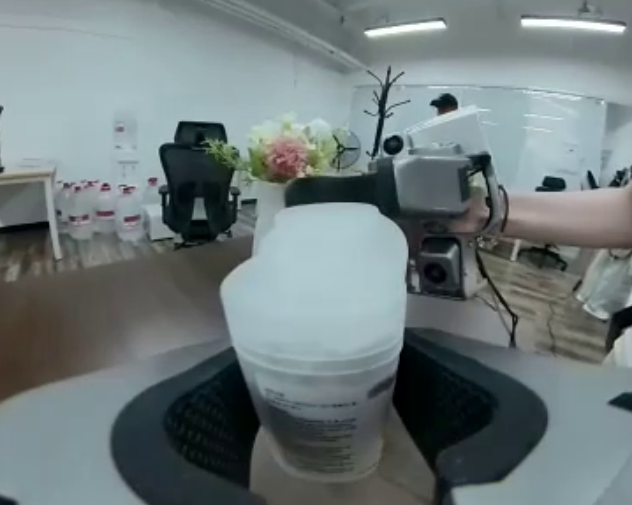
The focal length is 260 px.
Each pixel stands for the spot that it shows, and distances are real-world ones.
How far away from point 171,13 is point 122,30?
63.1 centimetres

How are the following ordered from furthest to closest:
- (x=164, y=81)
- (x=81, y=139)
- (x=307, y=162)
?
(x=164, y=81)
(x=81, y=139)
(x=307, y=162)

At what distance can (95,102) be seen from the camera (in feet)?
6.492

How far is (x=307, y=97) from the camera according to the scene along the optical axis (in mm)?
3978

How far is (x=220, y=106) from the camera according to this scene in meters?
3.001

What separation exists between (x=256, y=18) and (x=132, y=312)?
362.6 centimetres

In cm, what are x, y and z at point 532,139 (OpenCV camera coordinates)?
(302.1, -144.0, 282.1)

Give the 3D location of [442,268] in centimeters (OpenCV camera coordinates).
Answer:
(8.6, 1.3, 17.2)

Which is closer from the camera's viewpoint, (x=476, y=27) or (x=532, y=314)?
(x=532, y=314)

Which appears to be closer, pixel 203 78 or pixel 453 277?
pixel 453 277

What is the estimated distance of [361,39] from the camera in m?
3.996

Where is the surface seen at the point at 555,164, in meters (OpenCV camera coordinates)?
(3.255, -1.050, 2.706)

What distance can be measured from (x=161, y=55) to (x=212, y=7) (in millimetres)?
971

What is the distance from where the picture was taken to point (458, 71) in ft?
10.454

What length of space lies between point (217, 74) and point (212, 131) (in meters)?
2.118

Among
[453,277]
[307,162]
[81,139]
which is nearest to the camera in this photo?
[453,277]

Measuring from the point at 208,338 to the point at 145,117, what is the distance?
3068mm

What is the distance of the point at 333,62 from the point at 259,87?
1.806m

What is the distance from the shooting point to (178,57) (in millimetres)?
2370

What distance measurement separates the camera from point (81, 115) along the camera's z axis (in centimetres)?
192.7

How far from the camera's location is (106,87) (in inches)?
78.08

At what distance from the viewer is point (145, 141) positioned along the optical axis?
8.182 ft

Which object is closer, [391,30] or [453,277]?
[453,277]
